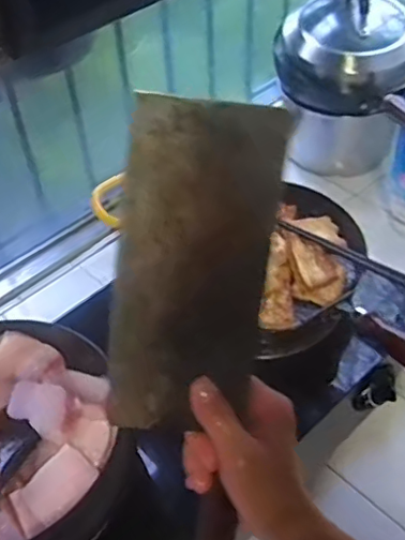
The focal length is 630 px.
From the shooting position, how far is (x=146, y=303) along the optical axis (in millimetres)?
372

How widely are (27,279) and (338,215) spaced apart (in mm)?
497

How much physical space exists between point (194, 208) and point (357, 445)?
20.21 inches

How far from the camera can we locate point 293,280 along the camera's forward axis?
0.824m

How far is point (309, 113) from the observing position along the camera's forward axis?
1067mm

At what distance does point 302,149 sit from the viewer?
1.142 m

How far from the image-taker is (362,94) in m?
1.043

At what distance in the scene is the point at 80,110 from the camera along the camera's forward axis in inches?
40.45

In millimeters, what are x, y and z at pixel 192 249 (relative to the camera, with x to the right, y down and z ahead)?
(-6, -12, 363)

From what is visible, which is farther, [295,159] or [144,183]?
[295,159]

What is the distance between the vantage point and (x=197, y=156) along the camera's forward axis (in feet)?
1.137

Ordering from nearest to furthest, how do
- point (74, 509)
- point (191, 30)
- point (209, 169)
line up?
point (209, 169), point (74, 509), point (191, 30)

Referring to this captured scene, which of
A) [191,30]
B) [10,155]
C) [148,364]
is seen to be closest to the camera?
[148,364]

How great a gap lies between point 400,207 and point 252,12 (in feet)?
1.562

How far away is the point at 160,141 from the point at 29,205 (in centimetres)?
73.2

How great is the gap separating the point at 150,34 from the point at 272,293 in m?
0.517

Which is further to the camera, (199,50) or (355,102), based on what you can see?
(199,50)

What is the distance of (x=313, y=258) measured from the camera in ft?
2.767

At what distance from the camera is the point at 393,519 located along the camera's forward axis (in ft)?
2.363

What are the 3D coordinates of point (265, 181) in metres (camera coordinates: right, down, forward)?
(0.034, -0.048, 0.349)

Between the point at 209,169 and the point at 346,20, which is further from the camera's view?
the point at 346,20

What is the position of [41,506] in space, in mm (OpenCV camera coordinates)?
(-157, 230, 596)

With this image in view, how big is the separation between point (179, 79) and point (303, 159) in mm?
262
